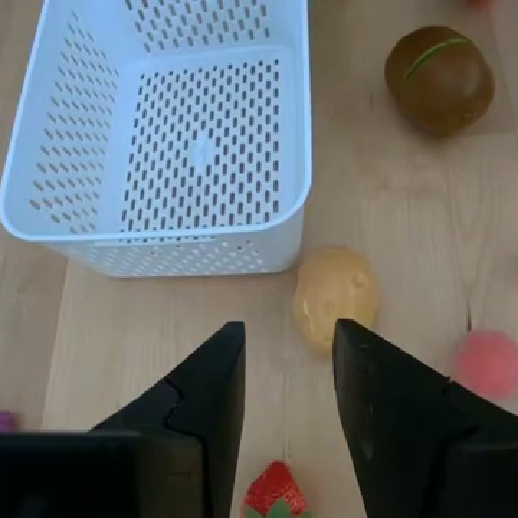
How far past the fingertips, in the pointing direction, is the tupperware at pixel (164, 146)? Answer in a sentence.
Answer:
Depth-wise, along the approach, the tupperware at pixel (164, 146) lies in front of the fingers by 22.0 cm.
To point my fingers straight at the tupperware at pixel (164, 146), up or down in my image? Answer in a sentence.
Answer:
Per the wrist feed, pointing the jaws at the tupperware at pixel (164, 146) needs a move up.
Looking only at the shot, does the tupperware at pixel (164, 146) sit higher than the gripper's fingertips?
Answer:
Yes.
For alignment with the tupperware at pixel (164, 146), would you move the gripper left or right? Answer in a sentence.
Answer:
From the hand's current position, the tupperware at pixel (164, 146) is to the left.
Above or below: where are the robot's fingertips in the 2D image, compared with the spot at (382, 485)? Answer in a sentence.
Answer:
The robot's fingertips appear above the spot at (382, 485) in the 2D image.
